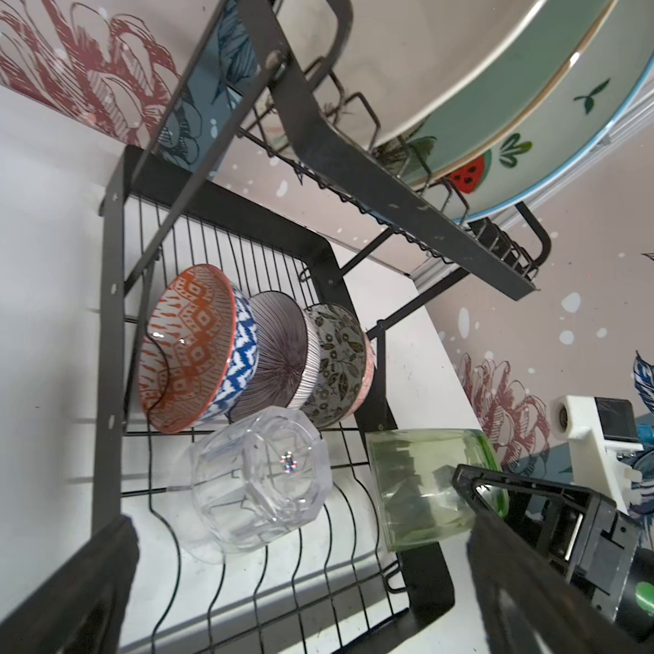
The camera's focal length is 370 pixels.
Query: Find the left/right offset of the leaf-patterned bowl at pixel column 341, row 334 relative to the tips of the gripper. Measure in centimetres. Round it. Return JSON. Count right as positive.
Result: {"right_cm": 5}
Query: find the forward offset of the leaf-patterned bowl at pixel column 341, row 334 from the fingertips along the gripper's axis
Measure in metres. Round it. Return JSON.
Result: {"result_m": 0.28}
